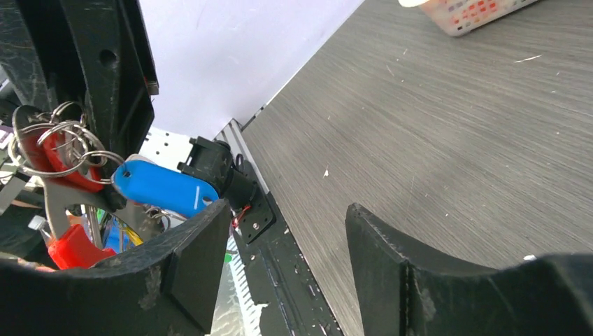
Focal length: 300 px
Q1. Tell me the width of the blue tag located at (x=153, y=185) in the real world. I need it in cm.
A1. 1.7 centimetres.

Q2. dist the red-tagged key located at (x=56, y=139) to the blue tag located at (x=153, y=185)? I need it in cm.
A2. 5.6 centimetres.

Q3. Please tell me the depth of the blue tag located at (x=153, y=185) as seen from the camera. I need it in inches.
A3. 5.2 inches.

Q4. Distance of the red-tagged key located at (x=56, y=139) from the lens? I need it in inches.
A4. 5.5 inches.

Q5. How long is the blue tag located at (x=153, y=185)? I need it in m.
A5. 0.040 metres.

